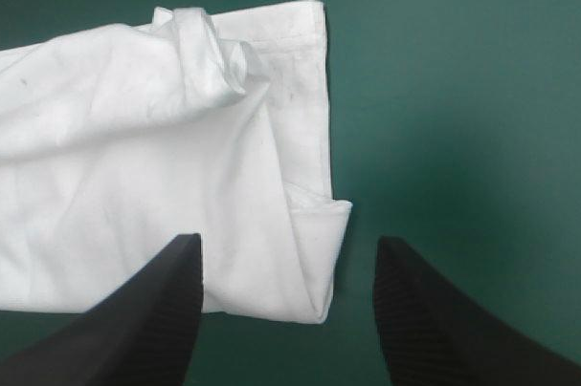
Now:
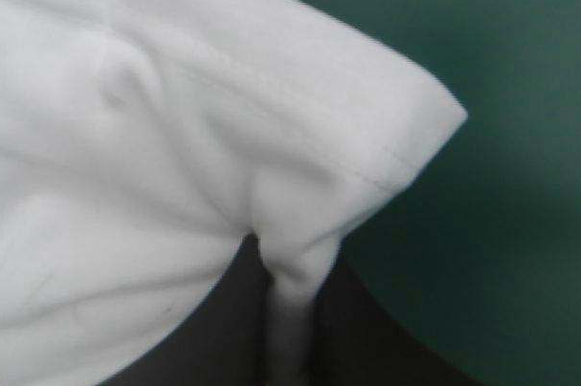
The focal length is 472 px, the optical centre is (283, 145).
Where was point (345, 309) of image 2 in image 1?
on the gripper
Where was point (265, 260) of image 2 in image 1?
on the gripper
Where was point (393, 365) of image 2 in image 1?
on the gripper
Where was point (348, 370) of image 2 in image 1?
on the gripper
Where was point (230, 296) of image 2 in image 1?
on the gripper
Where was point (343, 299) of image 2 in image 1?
on the gripper
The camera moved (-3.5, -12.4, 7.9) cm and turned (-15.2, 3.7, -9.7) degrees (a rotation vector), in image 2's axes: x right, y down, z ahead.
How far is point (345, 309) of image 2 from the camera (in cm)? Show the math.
Same point in image 1: it moves with the camera, so can't triangulate
Estimated depth: about 8.4 cm
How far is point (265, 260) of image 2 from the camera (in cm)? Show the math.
Same point in image 1: it moves with the camera, so can't triangulate
Estimated depth: about 10.1 cm
